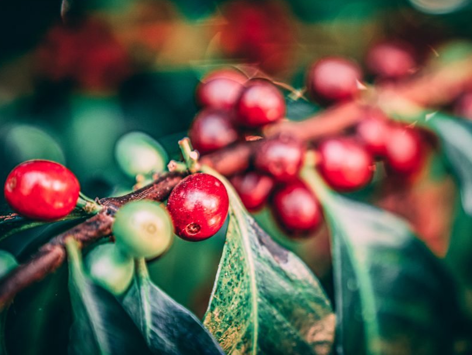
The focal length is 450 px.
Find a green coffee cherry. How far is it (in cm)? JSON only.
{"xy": [143, 229], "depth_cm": 9.2}
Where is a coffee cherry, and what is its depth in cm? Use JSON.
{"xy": [41, 189], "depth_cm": 9.3}
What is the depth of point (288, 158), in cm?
11.8
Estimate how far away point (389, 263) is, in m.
0.13
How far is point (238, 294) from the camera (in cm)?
10.4
